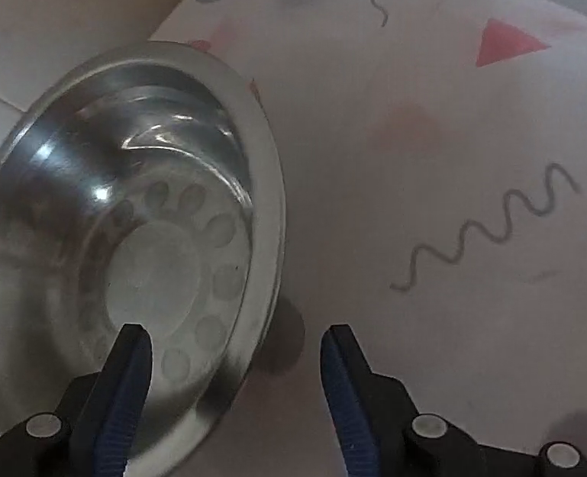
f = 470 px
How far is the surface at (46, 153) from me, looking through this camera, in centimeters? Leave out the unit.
20.0
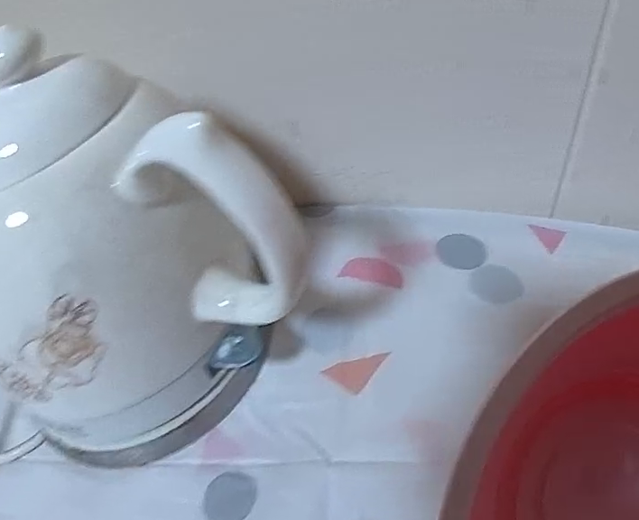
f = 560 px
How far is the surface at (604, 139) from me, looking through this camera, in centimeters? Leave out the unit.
30.4
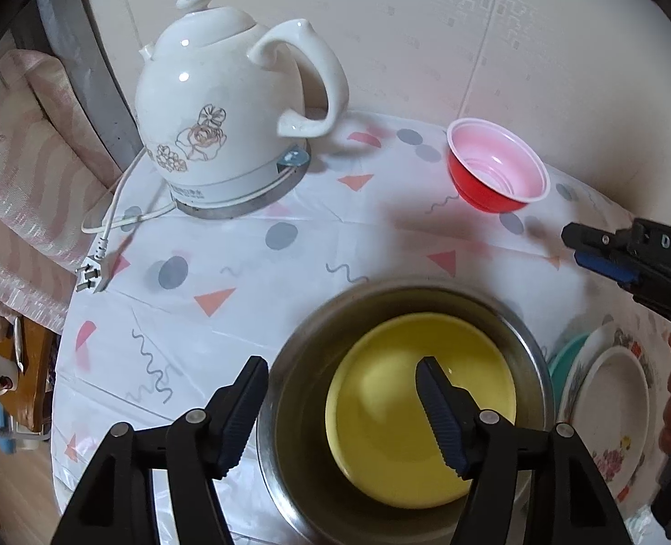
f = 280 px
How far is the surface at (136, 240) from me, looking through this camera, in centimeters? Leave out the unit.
22.2
